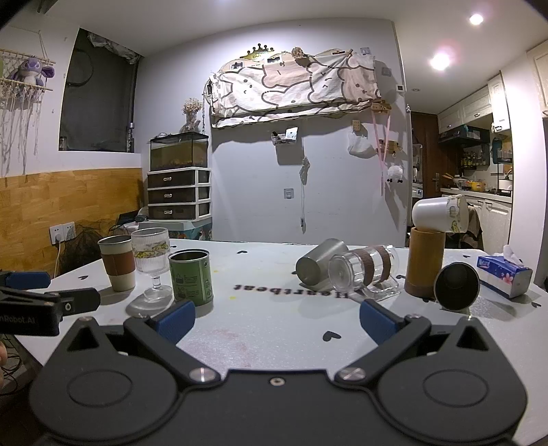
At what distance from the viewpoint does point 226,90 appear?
1.23 m

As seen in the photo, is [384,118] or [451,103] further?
[451,103]

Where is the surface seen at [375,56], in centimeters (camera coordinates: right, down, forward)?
(51.4, -97.8, 104.7)

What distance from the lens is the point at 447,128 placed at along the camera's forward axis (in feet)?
7.96

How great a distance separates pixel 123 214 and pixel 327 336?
145.2 cm

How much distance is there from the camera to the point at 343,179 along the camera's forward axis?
1.25 m

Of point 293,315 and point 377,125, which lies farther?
point 377,125

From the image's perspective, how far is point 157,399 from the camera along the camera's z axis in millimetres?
43

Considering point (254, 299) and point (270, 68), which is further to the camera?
point (270, 68)

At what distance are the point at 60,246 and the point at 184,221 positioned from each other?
65.6 centimetres

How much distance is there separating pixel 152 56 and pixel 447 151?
11.258 feet

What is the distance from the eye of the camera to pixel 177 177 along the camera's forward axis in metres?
1.21

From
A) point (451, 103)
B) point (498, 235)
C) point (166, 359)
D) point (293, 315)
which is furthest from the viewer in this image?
point (451, 103)

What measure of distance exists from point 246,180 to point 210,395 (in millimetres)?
1365

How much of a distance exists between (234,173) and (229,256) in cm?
81.7

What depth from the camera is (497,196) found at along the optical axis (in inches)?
60.33

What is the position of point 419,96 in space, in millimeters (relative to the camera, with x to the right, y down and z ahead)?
(1556, -1572, 2202)

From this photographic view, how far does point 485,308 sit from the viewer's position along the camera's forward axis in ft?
1.03

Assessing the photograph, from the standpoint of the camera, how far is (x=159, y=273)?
0.40 metres

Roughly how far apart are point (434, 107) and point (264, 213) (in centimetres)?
267.1

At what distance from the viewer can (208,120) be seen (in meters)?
1.32

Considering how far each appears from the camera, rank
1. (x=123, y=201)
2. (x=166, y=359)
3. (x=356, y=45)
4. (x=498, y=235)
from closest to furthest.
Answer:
(x=166, y=359) < (x=356, y=45) < (x=123, y=201) < (x=498, y=235)

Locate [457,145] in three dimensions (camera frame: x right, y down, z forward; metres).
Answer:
(2.320, -1.219, 2.582)
